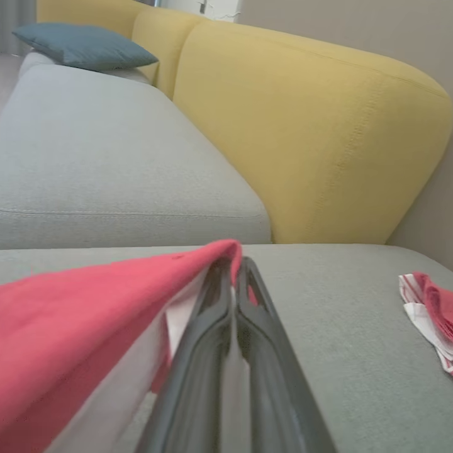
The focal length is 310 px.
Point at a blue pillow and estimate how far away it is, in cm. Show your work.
Position in the image: (88, 48)
Edge pixels: (13, 32), (157, 61)
Apparent size = sqrt((157 - 13)^2 + (61 - 32)^2) = 147 px
Real size: about 65.3 cm
Depth = focal length * real size / apparent size = 310 * 65.3 / 147 = 137.7 cm
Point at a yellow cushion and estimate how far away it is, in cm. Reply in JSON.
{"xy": [325, 118], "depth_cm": 59.4}
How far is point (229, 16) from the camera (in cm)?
163.1
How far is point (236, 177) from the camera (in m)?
0.77
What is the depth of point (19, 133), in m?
0.61
